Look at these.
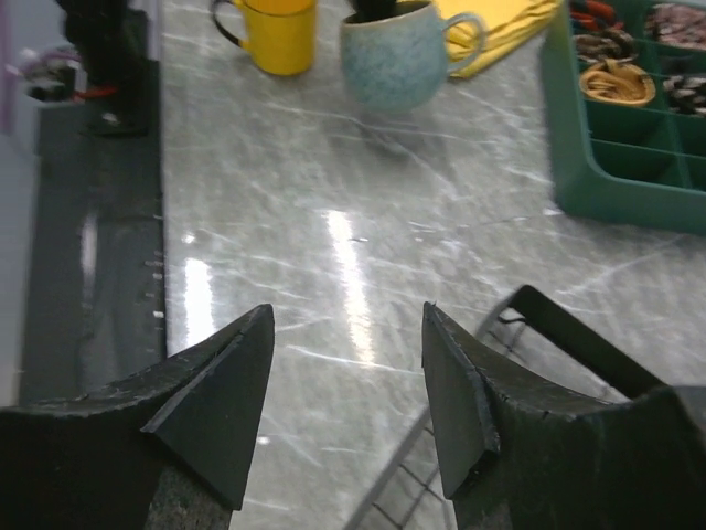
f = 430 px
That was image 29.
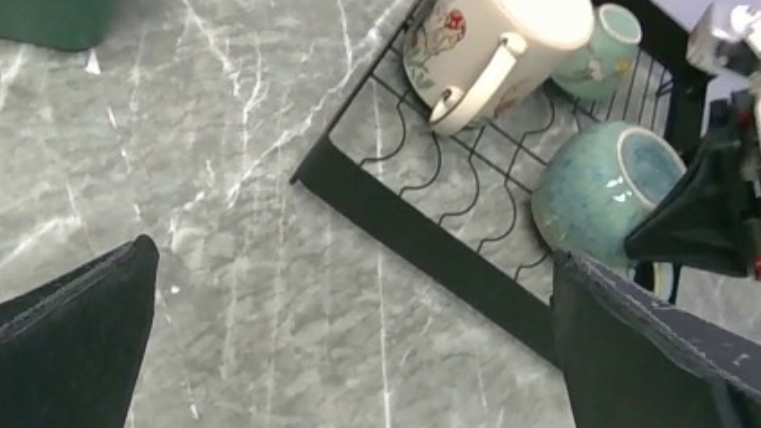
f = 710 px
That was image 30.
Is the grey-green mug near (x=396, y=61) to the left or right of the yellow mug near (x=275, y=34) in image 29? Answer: right
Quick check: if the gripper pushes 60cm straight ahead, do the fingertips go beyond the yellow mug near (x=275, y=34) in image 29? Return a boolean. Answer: true
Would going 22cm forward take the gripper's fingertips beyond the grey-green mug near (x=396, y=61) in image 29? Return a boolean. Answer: false
